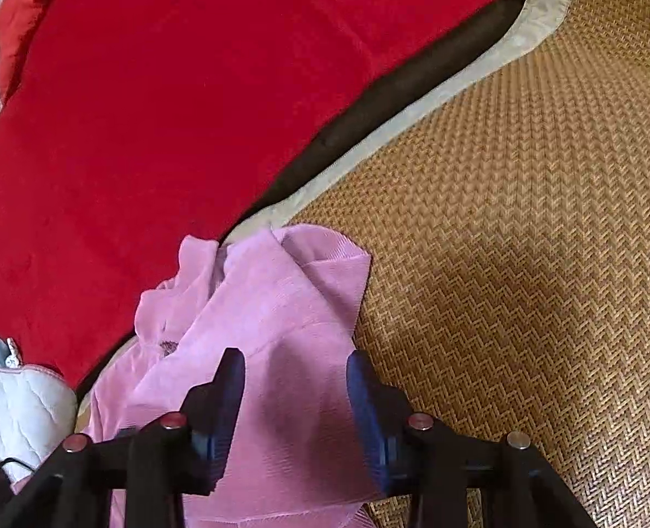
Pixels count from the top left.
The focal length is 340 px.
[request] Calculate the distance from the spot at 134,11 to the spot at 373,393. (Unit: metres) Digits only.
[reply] 0.503
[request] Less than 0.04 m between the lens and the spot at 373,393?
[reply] no
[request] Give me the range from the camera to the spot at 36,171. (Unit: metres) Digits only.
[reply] 0.409
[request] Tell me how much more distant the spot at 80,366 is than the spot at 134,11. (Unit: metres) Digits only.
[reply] 0.214
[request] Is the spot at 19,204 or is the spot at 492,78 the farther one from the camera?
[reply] spot at 19,204
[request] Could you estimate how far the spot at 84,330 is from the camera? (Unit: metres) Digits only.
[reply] 0.487
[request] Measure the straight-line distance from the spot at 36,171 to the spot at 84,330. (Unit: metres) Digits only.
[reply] 0.302
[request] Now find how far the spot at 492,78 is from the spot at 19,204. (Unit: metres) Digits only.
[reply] 0.755
